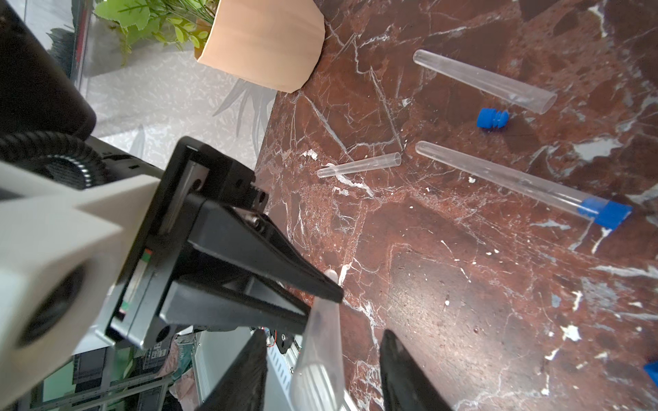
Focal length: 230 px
- pre-approach TCP alignment for the bare tube at pixel (519, 93) (mm; positive means right and down): (164, -81)
- lateral correction for the blue stopper at pixel (492, 119): right
- the blue stopper at pixel (492, 119) vertical misalignment, end effector frame (mm; count down as positive): -62
- approach-axis distance from the gripper tips to the bare tube at pixel (519, 93) (mm): 151
- forward end effector travel left to the blue stopper at pixel (492, 119) (mm): 155
